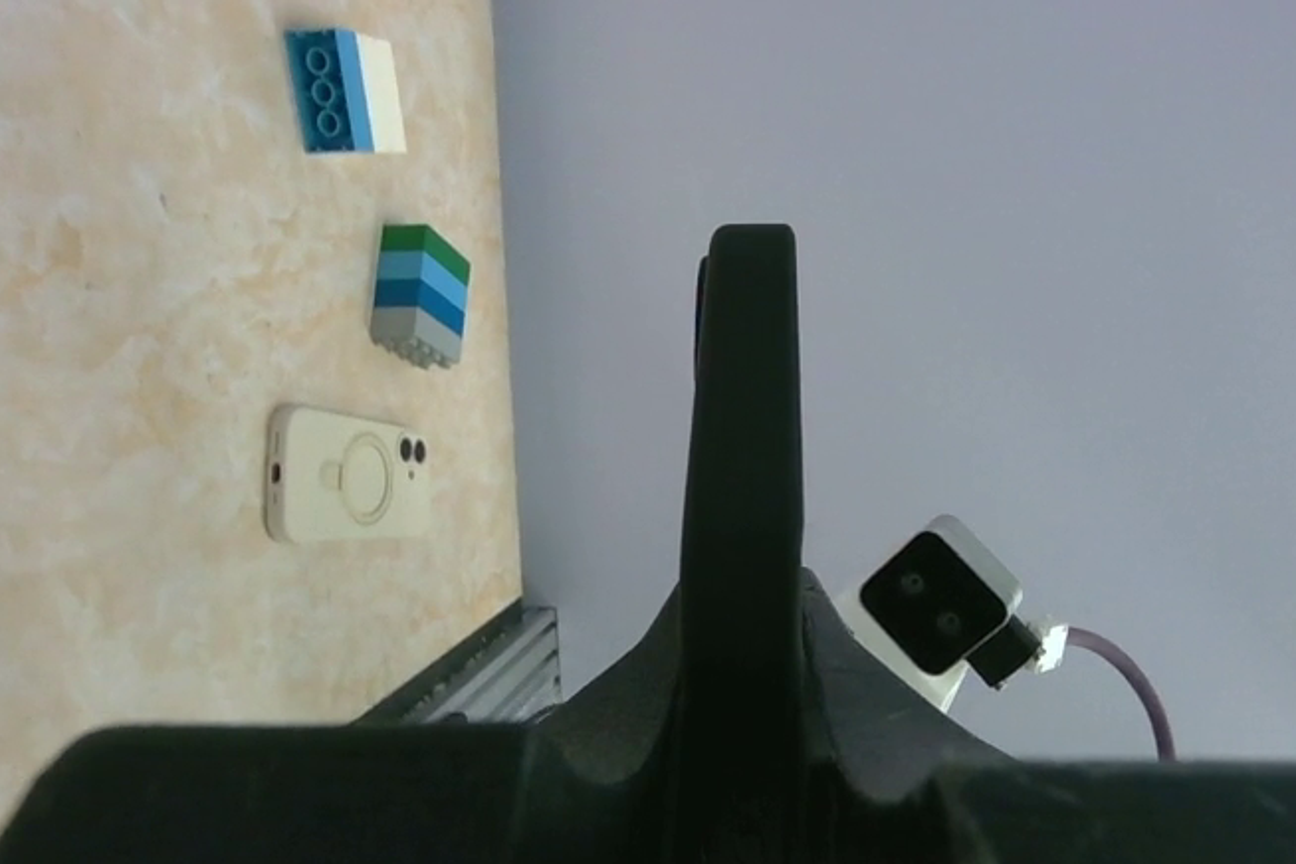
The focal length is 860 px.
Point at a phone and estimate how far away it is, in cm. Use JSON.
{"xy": [349, 484], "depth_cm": 51.6}
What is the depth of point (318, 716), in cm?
50.4
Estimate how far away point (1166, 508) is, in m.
0.772
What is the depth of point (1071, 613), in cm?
80.0
